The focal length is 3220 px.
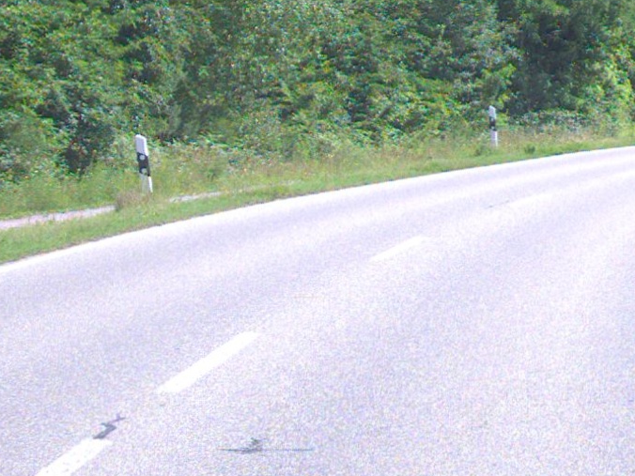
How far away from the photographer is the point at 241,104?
7192cm

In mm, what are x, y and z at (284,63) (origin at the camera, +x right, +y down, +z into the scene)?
(-752, -3862, 71880)

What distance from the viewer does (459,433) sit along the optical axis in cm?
1433

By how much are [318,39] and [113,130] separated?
13589 millimetres

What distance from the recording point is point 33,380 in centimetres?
1686

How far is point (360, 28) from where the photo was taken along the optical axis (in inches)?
2876

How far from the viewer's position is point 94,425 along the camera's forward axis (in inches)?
576

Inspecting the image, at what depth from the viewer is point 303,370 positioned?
17.6m

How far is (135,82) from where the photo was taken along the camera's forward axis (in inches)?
2383

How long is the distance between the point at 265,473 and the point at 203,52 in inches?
2126

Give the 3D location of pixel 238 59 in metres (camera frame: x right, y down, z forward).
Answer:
(-1.75, -3.88, 70.64)

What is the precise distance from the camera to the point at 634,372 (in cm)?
1734

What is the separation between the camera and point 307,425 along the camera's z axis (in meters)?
14.7

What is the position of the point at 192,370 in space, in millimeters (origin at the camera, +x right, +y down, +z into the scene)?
(-674, 708, 17498)

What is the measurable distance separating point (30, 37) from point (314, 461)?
43.2 meters
